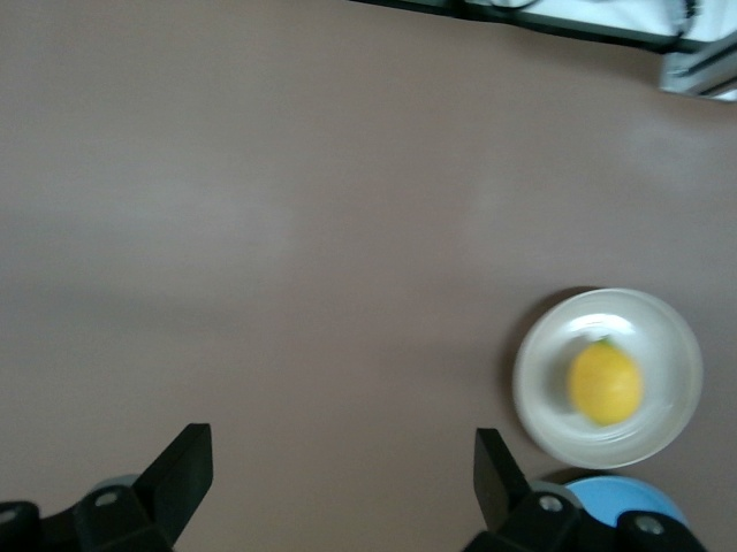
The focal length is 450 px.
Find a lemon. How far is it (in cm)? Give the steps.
Pixel: (605, 384)
Opposite edges: (579, 411), (632, 358)
Apparent span = sqrt((632 - 579)**2 + (411 - 358)**2) = 75 px
Physical span ~ 7.4 cm
Depth = focal length * physical span / apparent span = 450 * 7.4 / 75 = 44.4 cm
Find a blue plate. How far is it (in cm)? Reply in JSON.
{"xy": [629, 496], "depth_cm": 49.3}
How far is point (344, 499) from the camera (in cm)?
49.8
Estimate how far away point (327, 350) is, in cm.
48.9
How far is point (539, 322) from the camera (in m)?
0.474
